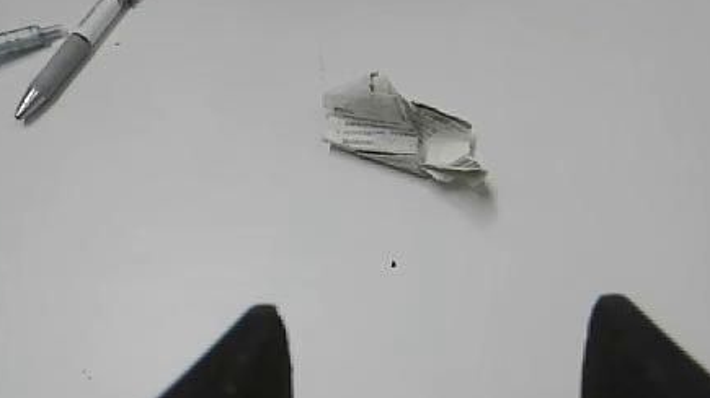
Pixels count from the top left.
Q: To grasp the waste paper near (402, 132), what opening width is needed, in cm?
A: Roughly 3.5 centimeters.
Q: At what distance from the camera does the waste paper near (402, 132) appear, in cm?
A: It's 38.6 centimeters away.
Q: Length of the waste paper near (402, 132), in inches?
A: around 3.1 inches
